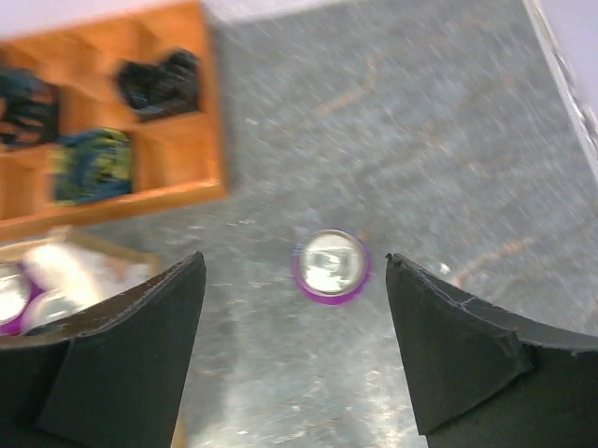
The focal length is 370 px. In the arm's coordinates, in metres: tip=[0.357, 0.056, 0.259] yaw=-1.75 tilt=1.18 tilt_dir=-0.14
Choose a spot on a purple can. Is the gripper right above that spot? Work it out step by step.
Purple can: pixel (331, 261)
Spot straight below the gripper: (314, 298)
Offset right in the image ≈ 0.013 m
Offset up in the image ≈ 0.028 m
Image right, in the arm's axes = (cos(yaw), sin(yaw)) = (cos(-1.75), sin(-1.75)) = (-0.178, -0.984)
Image up, in the arm's axes = (-sin(yaw), cos(yaw)) = (0.984, -0.178)
Move = offset right × image right + offset up × image up = 0.013 × (-0.178, -0.984) + 0.028 × (0.984, -0.178) = (0.025, -0.018) m
New position = tip + move = (0.357, 0.056) + (0.025, -0.018) = (0.382, 0.038) m
Length of the move = √(0.025² + (-0.018)²) = 0.031 m
Lined up (within 0.02 m)? 0.031 ≥ 0.02, so no
